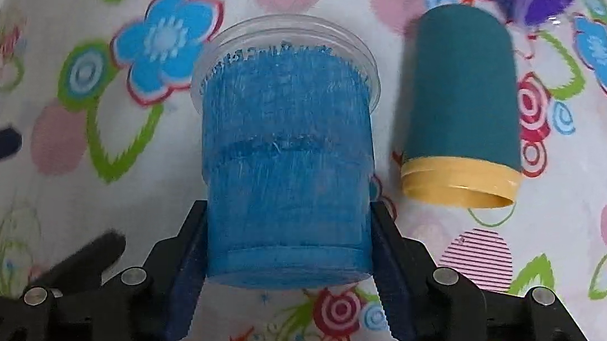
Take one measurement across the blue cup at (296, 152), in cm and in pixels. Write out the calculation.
Real span: about 5.4 cm
Edges: (202, 152), (372, 152)
Span in pixels = 372 - 202 = 170 px
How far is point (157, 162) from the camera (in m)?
0.20
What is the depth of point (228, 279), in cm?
10.1
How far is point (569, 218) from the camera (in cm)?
17.8
